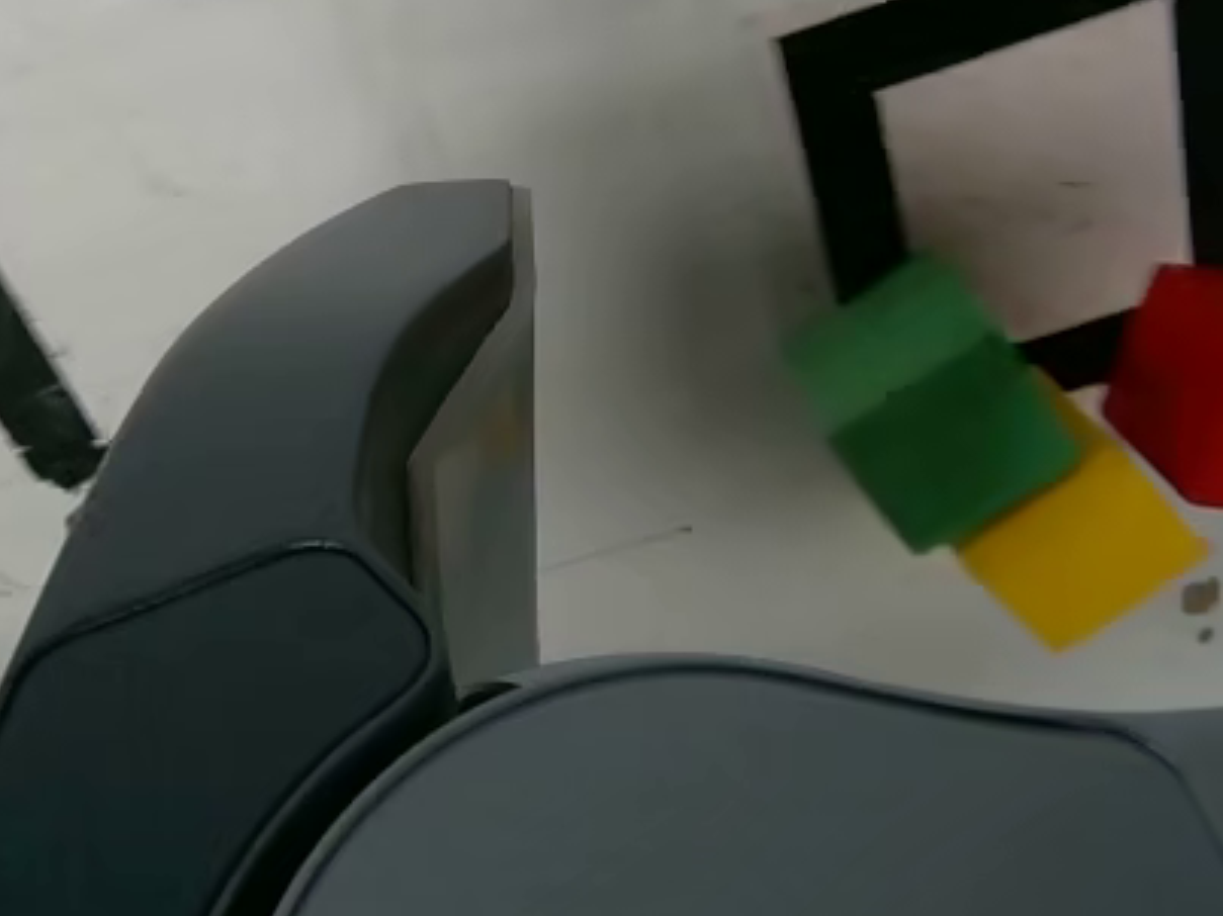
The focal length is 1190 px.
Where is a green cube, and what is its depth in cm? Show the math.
Location: (939, 420)
Edge pixels: (861, 297), (1000, 514)
Apparent span = √((1000 − 861)² + (514 − 297)²) = 258 px
Actual span ≈ 5.5 cm
Depth = focal length × actual span ÷ apparent span = 1190 × 5.5 ÷ 258 = 25.4 cm
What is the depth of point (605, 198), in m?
0.256
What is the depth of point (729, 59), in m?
0.244
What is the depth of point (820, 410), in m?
0.248
